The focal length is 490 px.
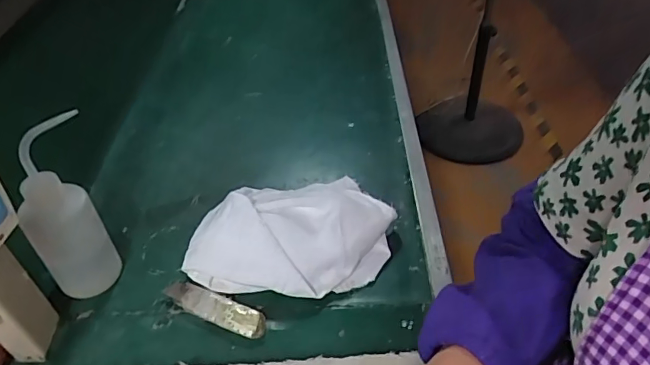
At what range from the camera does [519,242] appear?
385 mm

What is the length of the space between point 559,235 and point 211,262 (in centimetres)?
31.3

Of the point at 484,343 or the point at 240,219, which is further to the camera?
the point at 240,219

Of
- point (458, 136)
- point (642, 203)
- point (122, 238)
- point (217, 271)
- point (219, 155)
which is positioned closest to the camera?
point (642, 203)

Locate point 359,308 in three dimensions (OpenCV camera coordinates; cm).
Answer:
(3.3, 12.0, 47.1)

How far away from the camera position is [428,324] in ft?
1.190

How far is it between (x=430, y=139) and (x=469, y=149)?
15.0 cm

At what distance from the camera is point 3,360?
430 millimetres

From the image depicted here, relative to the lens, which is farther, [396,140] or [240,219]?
[396,140]

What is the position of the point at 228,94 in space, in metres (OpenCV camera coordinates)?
(-0.156, -0.142, 0.794)

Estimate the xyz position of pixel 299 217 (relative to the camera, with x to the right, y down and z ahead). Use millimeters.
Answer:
(-27, 36, 505)

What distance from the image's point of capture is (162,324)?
470 millimetres

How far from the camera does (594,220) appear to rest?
12.90 inches

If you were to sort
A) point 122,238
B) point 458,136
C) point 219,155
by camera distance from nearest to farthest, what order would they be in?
1. point 122,238
2. point 219,155
3. point 458,136

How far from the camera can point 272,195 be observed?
0.537 m

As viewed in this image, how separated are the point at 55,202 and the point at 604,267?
0.434 metres

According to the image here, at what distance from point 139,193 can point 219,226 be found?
0.543 ft

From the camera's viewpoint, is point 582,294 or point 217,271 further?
point 217,271

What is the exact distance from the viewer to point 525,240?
0.382 metres

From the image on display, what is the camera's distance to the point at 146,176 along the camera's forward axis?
631 millimetres

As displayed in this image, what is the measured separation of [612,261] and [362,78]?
1.837 feet

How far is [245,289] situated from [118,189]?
0.744ft

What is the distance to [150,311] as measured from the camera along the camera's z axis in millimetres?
484
